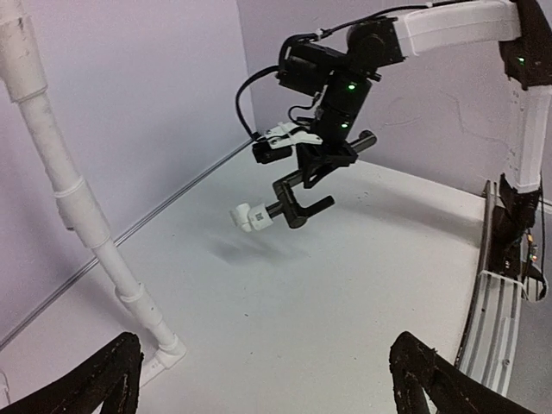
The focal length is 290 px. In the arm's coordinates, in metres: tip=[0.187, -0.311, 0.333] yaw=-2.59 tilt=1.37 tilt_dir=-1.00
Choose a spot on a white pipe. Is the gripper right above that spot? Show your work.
White pipe: pixel (31, 79)
Where the gripper would land: below the image
Offset right in the image ~ -0.164 m
Offset up in the image ~ 0.132 m
Image right, in the arm's axes = (cos(yaw), sin(yaw)) = (cos(-2.59), sin(-2.59)) = (-0.852, -0.524)
Image up, in the arm's axes = (-sin(yaw), cos(yaw)) = (0.524, -0.852)
Move = offset right * image right + offset up * image up = -0.164 * (-0.852, -0.524) + 0.132 * (0.524, -0.852) = (0.209, -0.027) m
Goal = tip + move = (0.187, -0.311) + (0.209, -0.027) = (0.396, -0.338) m
Length of the move = sqrt(0.209**2 + (-0.027)**2) = 0.211 m
Lined up (within 0.02 m)? 0.211 >= 0.02, so no
